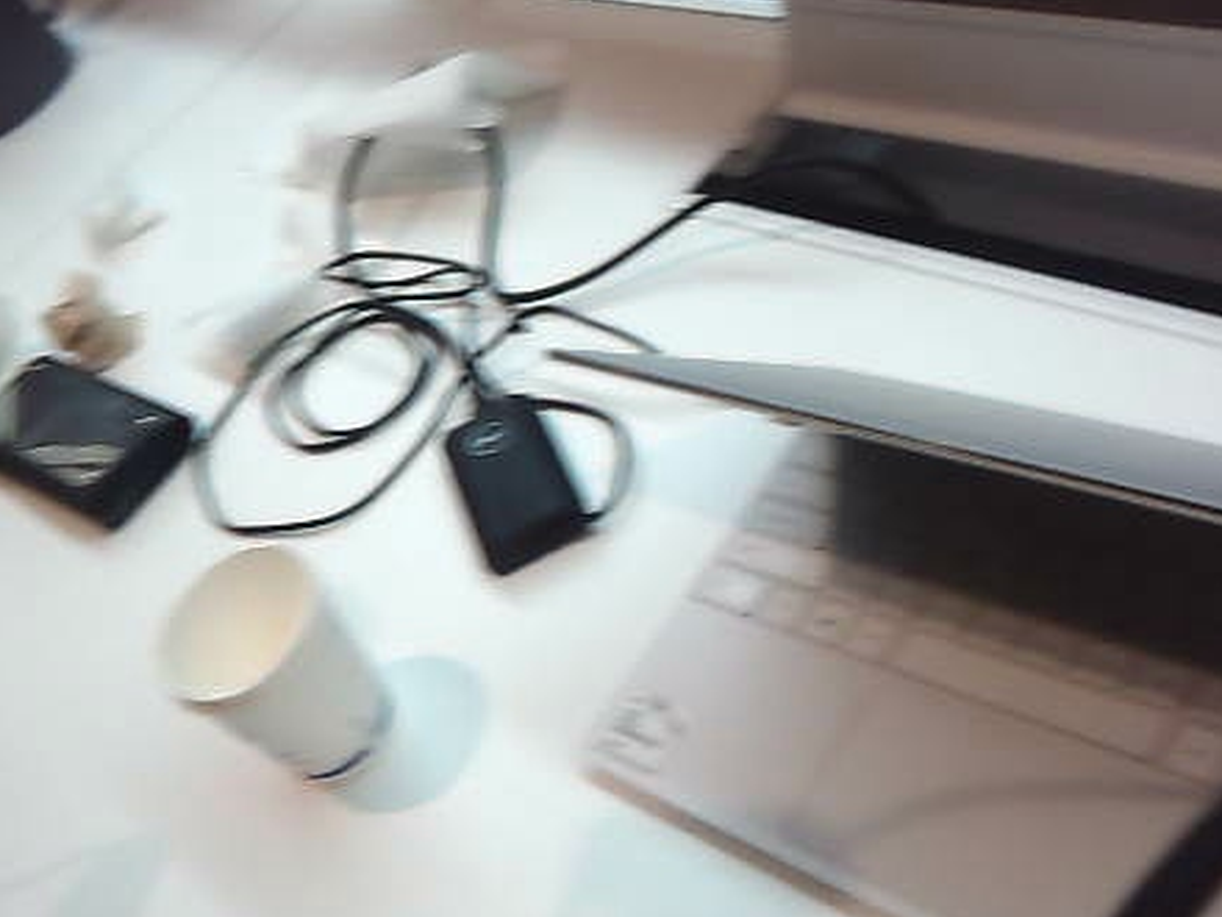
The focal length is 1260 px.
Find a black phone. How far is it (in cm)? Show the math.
Location: (65, 432)
Edges: (48, 494), (106, 383)
Apparent size = √((106 − 48)² + (494 − 383)²) = 125 px
Actual size ≈ 8.0 cm
Distance from the camera = focal length × actual size / apparent size = 1260 × 8.0 / 125 = 80.6 cm
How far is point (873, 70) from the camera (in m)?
0.67
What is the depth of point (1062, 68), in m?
0.59
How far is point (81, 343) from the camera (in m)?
0.83
